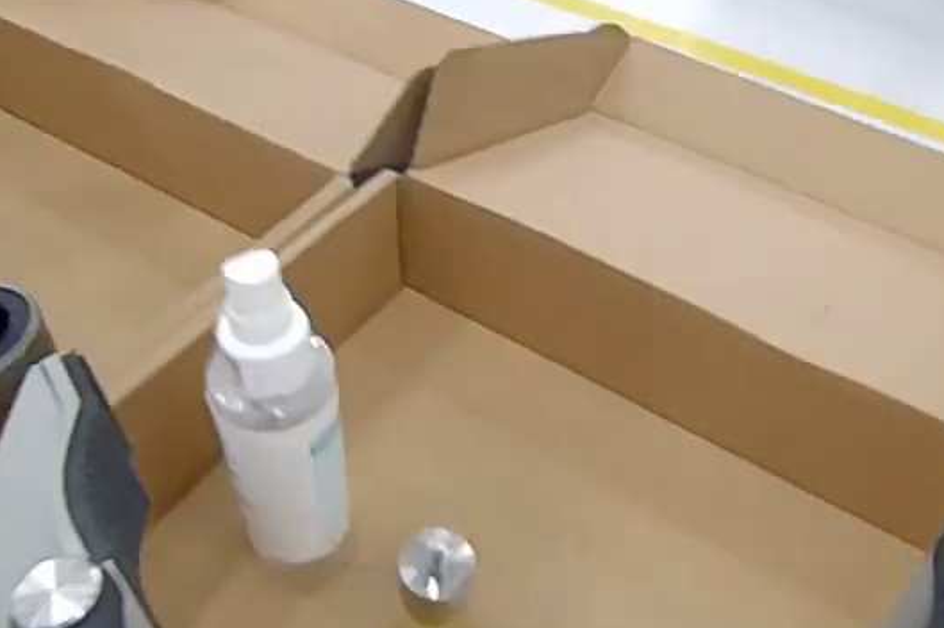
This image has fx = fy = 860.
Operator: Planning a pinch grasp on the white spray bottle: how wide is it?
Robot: Maybe 3.7 cm.
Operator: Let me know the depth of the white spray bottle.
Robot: 25.5 cm or so.
